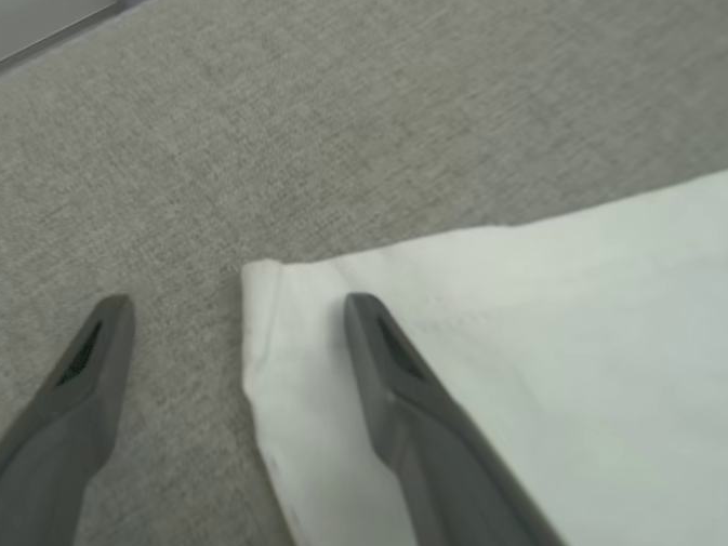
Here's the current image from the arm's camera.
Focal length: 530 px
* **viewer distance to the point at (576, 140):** 13.3 cm
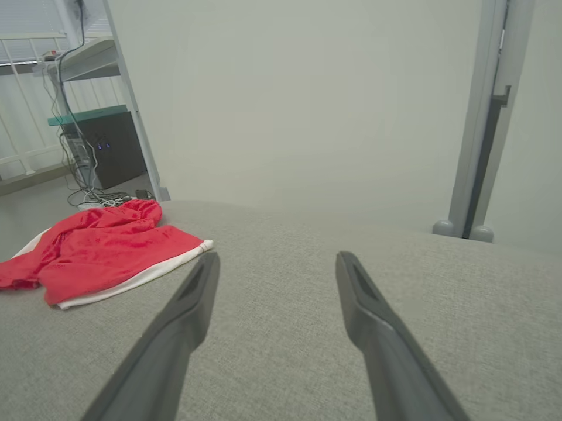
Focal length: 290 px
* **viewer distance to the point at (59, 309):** 26.9 cm
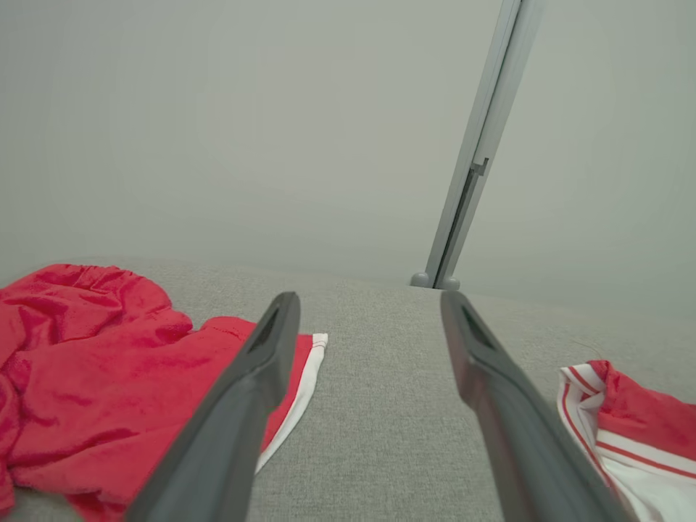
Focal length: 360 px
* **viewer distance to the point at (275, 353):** 8.1 cm
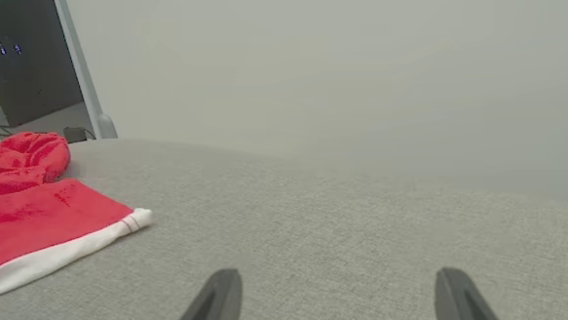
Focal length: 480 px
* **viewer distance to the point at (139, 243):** 27.6 cm
